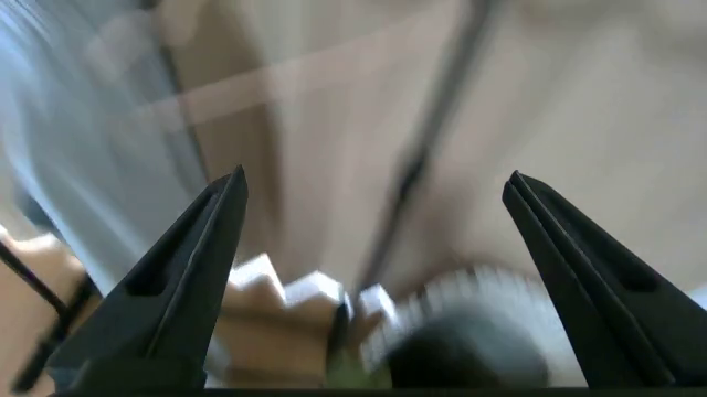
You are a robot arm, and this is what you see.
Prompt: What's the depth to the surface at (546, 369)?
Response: Roughly 87.0 cm

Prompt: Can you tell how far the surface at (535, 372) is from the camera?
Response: Roughly 87.3 cm

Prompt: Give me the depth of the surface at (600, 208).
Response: Roughly 63.1 cm

